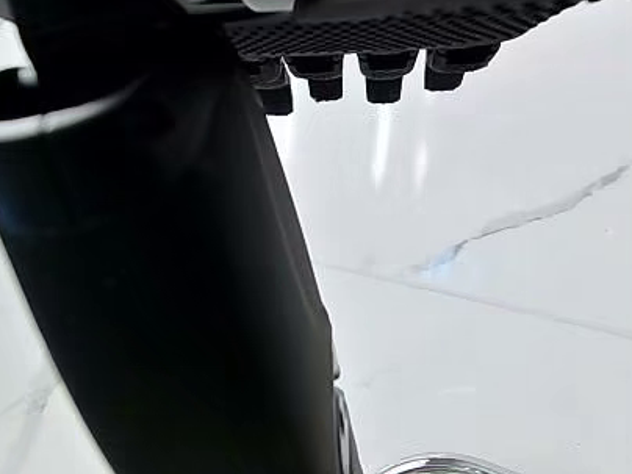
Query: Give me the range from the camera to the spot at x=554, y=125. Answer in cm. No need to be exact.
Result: 43 centimetres
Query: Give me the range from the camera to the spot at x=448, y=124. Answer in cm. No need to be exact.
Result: 48 centimetres
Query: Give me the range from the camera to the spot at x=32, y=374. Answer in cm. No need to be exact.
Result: 79 centimetres
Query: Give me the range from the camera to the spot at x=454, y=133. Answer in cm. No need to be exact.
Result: 48 centimetres
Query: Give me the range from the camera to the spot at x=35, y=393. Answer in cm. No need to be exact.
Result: 79 centimetres
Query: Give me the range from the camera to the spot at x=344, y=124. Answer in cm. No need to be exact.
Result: 54 centimetres
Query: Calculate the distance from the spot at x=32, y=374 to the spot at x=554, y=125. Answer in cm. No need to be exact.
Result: 83 centimetres
